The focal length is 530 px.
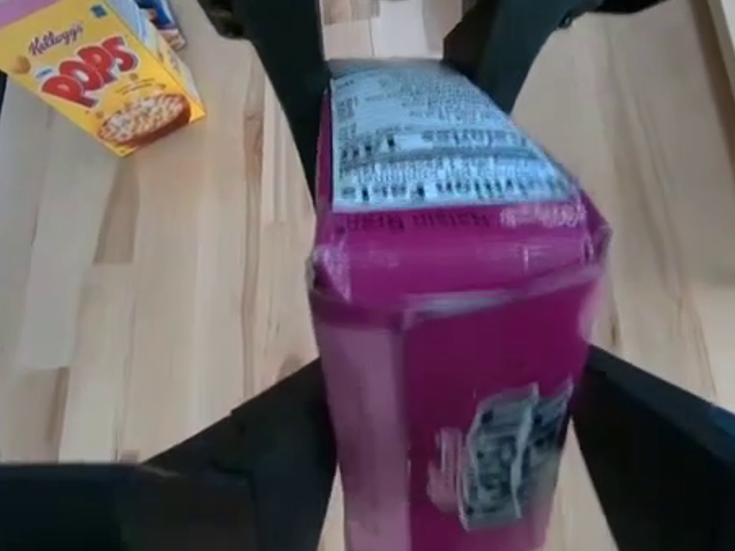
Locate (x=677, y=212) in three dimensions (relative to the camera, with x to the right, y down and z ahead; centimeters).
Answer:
(18.5, -3.7, 30.1)

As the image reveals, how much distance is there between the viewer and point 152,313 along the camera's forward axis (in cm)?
36.6

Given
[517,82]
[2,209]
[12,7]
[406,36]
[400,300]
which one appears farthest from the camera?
[2,209]

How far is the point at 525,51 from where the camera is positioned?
0.13m

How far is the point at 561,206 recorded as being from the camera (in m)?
0.07

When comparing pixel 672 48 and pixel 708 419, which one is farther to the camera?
pixel 672 48

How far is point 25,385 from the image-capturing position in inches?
14.70

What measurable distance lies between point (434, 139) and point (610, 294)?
0.827 feet

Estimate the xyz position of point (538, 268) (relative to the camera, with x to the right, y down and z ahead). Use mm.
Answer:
(21, -1, 62)

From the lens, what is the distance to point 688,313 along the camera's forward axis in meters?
0.28

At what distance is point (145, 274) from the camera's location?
376 millimetres

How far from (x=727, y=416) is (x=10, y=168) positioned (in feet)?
1.64

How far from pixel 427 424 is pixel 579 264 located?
30 millimetres

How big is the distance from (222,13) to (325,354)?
11.0cm

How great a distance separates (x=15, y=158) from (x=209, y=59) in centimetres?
17.2

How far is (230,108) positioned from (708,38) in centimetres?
33.1

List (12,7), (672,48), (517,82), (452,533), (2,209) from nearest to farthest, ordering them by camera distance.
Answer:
(452,533)
(517,82)
(12,7)
(672,48)
(2,209)

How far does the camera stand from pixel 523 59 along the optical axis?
5.31 inches

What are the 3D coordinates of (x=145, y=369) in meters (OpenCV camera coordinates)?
(-0.143, 0.061, 0.356)

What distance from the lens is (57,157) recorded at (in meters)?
0.42

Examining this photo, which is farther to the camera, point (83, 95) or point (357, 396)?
point (83, 95)

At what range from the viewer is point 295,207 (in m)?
0.36

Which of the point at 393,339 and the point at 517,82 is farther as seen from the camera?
the point at 517,82
